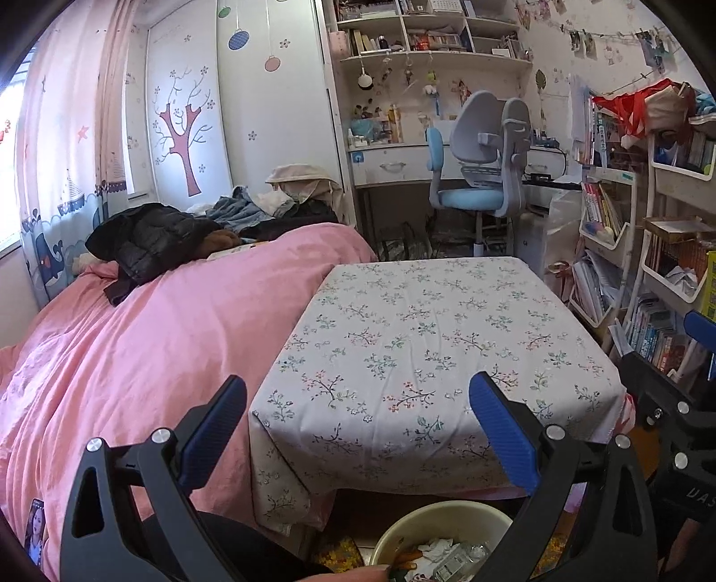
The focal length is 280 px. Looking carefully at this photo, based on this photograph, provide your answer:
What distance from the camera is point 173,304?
50.9 centimetres

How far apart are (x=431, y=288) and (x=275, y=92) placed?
1.314 m

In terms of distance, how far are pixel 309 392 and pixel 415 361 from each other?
0.145 metres

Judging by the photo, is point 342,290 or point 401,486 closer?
point 401,486

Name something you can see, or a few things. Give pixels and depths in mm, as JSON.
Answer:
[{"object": "cream trash bin", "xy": [430, 519], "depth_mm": 315}, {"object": "floral cloth", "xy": [424, 340], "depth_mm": 399}, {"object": "pink cover", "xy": [134, 340], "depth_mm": 398}]

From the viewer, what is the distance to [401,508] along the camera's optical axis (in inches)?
19.01

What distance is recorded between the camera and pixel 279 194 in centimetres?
111.4

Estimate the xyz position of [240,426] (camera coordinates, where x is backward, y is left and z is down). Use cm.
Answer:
(-29.1, 14.3, 15.4)

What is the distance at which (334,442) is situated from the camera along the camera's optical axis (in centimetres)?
27.8

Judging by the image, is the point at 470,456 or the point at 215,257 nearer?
the point at 470,456

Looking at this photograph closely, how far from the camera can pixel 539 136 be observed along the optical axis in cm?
122.2

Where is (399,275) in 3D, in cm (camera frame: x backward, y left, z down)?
(-62.2, -9.6, -5.7)

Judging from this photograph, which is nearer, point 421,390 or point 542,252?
point 421,390

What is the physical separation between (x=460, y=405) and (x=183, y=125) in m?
1.865

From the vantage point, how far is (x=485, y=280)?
0.550 metres

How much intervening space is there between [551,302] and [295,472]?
1.711 ft

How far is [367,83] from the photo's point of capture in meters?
1.266

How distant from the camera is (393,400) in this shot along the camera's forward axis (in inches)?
11.75
